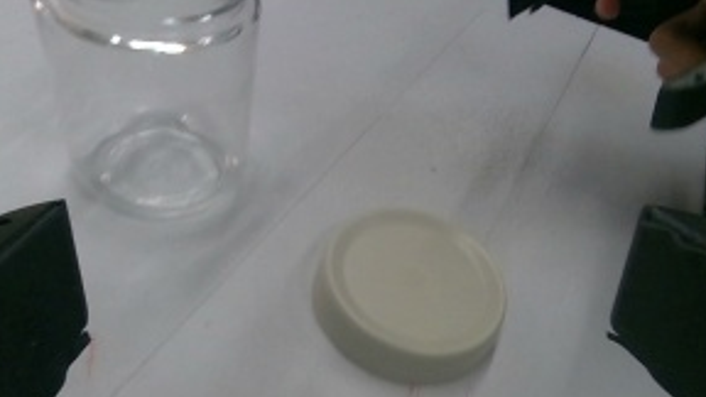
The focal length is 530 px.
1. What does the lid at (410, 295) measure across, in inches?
Roughly 3.1 inches.
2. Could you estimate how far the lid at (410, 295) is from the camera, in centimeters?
Depth: 22.3 centimeters.
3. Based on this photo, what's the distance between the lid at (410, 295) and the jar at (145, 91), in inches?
~5.2 inches
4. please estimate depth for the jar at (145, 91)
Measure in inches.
I'd estimate 7.9 inches.
